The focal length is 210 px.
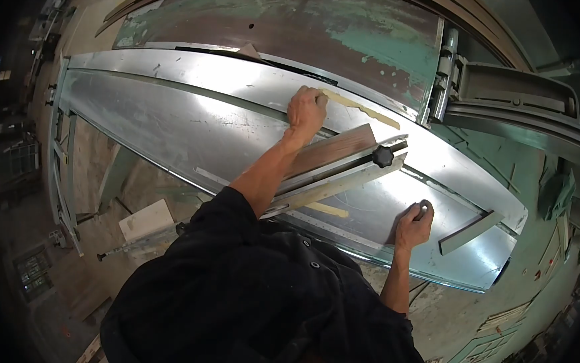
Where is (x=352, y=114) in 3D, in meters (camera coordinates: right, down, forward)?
(0.154, -0.166, 0.474)

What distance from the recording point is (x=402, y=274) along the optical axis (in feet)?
1.374

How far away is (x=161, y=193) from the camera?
168.0cm

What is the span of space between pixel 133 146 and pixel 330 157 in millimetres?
700

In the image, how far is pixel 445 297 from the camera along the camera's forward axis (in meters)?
1.383

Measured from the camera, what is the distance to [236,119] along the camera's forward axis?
20.82 inches

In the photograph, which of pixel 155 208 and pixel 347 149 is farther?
pixel 155 208

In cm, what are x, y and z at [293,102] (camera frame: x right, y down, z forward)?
(0.8, -17.2, 42.8)

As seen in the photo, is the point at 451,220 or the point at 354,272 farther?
the point at 451,220

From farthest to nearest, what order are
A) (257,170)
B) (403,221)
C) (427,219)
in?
(403,221), (427,219), (257,170)

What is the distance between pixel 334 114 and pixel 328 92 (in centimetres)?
6.1

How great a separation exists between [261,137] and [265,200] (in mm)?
202

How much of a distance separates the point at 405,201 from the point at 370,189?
108mm

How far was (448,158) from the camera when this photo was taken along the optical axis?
0.443 m

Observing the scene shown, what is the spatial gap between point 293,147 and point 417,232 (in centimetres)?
37.4

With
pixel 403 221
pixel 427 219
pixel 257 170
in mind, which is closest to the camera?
pixel 257 170

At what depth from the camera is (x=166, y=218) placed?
0.631m

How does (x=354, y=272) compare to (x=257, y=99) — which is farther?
(x=257, y=99)

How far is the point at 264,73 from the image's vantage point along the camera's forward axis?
0.489 m

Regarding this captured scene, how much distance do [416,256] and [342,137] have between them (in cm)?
43.3

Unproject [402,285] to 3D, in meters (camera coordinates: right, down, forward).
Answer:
(0.272, 0.253, 0.399)

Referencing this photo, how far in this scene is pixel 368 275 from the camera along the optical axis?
1.455 m

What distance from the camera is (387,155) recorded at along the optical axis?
15.30 inches
